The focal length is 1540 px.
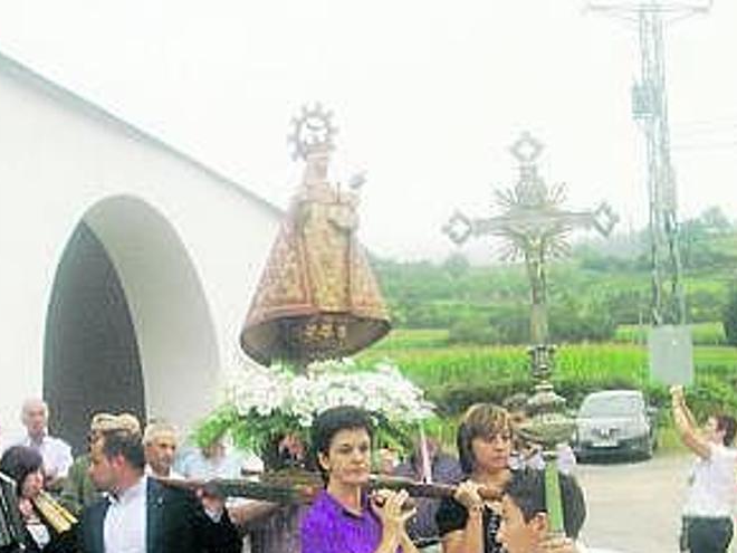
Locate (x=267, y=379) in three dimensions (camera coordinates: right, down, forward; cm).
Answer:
(-42, 43, 639)

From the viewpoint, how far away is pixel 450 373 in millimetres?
25587

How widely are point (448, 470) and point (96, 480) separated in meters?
2.76

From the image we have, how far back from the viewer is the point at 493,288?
2751 centimetres

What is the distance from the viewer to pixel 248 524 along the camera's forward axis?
646 centimetres

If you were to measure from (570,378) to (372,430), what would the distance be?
22.1 meters

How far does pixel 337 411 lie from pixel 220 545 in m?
1.72

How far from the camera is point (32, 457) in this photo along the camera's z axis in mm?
6950

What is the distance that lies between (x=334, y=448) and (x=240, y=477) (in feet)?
6.58

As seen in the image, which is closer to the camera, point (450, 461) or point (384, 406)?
point (384, 406)

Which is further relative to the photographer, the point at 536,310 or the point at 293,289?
the point at 293,289

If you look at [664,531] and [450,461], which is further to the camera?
[664,531]

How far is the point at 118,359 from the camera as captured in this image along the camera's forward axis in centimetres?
1512

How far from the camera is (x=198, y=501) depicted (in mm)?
6270

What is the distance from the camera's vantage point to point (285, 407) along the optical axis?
20.6 ft

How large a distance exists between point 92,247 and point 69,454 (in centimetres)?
495

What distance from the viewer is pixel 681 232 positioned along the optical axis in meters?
29.4

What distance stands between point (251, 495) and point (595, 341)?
2214 cm

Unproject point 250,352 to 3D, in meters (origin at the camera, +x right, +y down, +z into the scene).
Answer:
(-0.54, 0.35, 7.00)

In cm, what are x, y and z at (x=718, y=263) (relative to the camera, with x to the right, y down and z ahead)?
(669, -26, 2956)

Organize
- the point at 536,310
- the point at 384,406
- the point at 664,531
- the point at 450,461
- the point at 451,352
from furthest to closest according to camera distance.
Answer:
the point at 451,352 → the point at 664,531 → the point at 450,461 → the point at 384,406 → the point at 536,310

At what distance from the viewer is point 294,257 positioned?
22.1 feet

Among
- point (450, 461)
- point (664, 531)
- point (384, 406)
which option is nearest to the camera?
point (384, 406)
